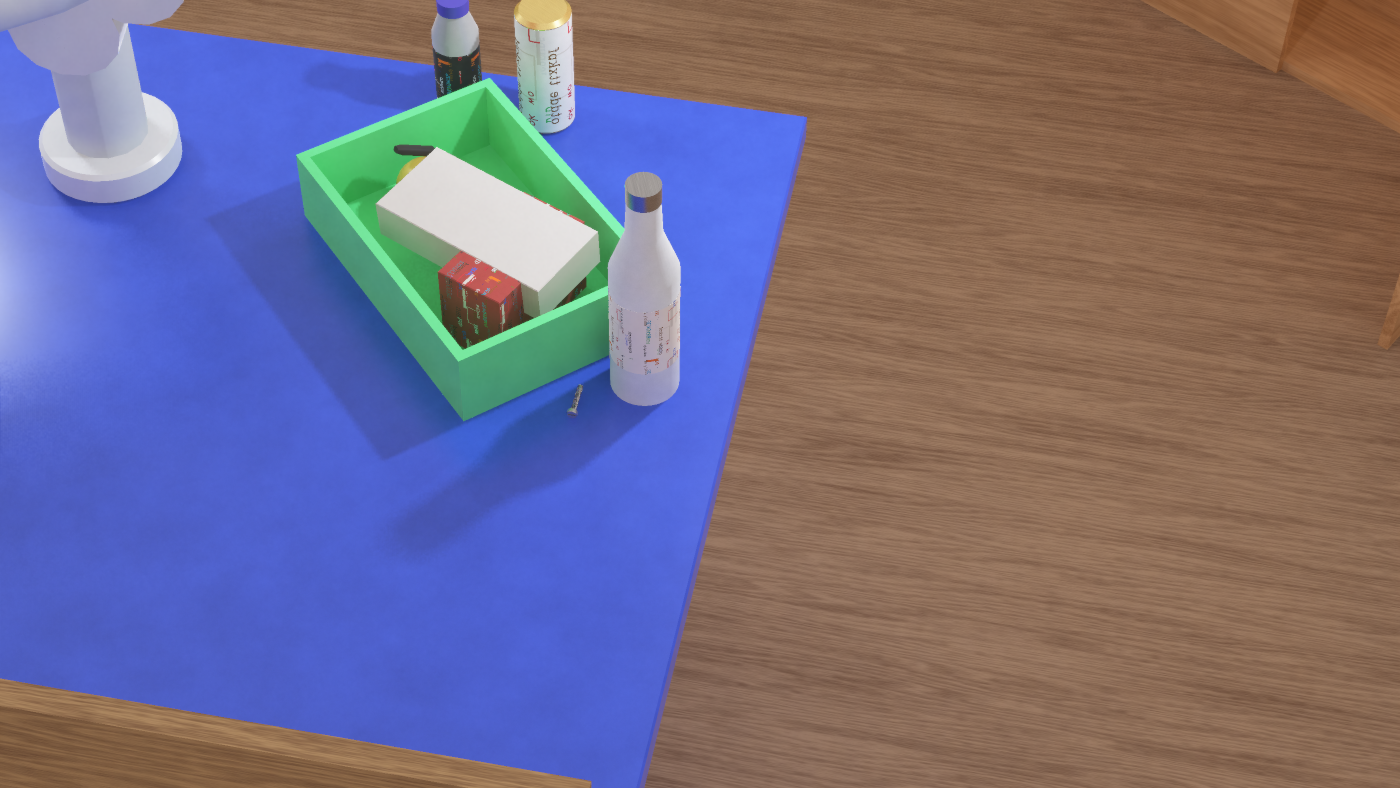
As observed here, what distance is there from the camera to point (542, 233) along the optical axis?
211.2 cm

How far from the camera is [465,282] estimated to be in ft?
6.812

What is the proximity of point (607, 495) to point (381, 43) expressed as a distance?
156.4cm

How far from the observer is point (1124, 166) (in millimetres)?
3283

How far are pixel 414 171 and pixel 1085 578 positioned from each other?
1.036 metres

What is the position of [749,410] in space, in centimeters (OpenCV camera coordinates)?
(6.0, 2.0, 297.9)

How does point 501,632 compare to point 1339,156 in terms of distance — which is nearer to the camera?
point 501,632

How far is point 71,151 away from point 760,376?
1025 millimetres

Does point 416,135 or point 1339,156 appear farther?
point 1339,156

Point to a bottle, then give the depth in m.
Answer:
[455, 47], 2.278 m

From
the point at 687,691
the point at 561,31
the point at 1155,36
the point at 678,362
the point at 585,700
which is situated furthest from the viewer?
the point at 1155,36

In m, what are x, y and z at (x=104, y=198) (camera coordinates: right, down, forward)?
(-0.549, -0.180, 2.250)

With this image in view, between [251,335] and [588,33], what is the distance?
55.33 inches

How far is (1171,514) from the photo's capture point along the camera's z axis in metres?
2.876

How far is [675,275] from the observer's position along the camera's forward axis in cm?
200.6

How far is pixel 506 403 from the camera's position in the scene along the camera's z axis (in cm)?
209.8

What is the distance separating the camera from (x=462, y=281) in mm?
2077

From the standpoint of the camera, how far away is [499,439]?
2071 millimetres

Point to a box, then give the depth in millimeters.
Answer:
(489, 228), 2117 millimeters
